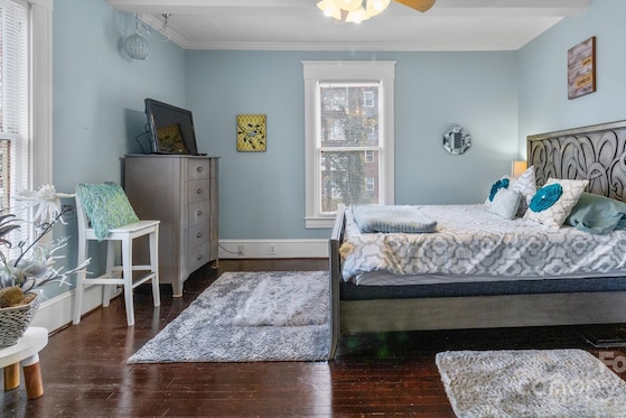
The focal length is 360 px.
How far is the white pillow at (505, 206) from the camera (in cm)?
293.0
